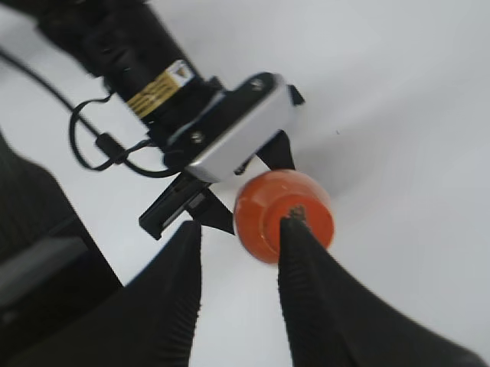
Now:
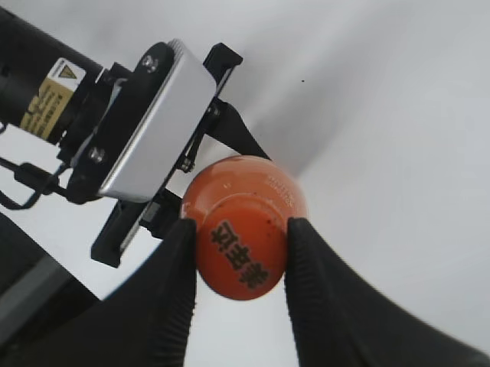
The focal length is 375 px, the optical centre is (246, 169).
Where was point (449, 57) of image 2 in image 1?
[466, 149]
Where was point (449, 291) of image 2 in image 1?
hidden
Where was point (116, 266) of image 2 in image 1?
[157, 239]
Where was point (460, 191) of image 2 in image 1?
[451, 265]
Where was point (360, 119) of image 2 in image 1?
[380, 179]
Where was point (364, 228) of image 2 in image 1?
[360, 274]
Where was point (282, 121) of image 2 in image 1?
[313, 163]
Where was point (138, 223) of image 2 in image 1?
[184, 207]
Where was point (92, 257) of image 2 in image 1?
[140, 224]
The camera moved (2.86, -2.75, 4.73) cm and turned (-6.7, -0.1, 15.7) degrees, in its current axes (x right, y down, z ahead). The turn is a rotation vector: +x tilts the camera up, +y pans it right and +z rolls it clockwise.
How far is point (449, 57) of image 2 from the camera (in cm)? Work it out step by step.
Same point in image 1: (466, 149)
Lens distortion: small
With the camera's turn undone = (466, 149) rotated by (6.7, 0.1, -15.7) degrees = (452, 44)
Shift in y = 44 - 57 = -13 px
Pixels from centre = 44 - 169 = -125 px
Depth = (focal length * move down - pixels from centre * move ahead) / shift = (375 * (-2.75) - (-125) * 4.73) / (-13) = (-1031.25 - (-591.25)) / (-13) = -440 / (-13) = 33.8 cm
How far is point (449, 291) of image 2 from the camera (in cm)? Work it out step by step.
Same point in image 1: hidden, so can't triangulate
Depth ≈ 35.4 cm
